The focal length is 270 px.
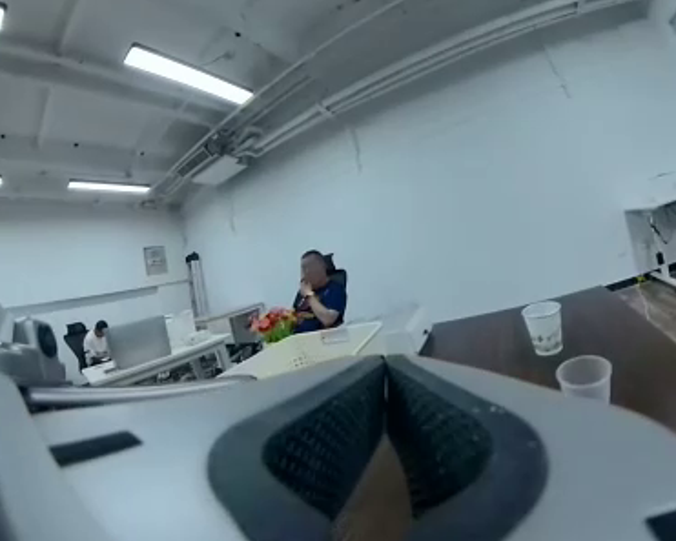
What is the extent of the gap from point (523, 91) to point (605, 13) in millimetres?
1409

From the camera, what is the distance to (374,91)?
2452 millimetres

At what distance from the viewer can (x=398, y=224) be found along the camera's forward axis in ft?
9.777

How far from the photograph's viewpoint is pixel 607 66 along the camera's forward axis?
136.7cm

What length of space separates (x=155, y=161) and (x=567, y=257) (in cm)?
581.9

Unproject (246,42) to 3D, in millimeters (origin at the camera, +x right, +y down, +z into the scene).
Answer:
(-1137, -2461, 2404)

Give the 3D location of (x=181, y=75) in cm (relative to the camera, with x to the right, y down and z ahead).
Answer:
(-136.0, -150.8, 179.3)

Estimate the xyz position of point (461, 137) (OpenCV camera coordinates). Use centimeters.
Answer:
(126.5, -136.3, 240.7)

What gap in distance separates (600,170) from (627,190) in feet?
1.096

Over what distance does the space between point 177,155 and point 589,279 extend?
230.61 inches

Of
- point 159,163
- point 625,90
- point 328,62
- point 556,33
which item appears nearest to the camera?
point 625,90

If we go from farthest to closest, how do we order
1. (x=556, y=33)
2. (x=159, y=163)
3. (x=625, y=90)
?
1. (x=159, y=163)
2. (x=556, y=33)
3. (x=625, y=90)

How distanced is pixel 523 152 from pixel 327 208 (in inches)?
94.90

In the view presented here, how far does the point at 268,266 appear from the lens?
4237mm

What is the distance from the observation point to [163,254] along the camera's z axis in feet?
17.063

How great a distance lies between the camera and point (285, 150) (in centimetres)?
377.3

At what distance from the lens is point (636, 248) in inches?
64.62

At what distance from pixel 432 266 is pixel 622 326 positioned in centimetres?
252.6

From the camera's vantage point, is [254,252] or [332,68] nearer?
[332,68]

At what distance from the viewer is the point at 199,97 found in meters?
2.822

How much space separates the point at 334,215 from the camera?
3436 millimetres

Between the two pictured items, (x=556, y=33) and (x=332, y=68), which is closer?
(x=556, y=33)
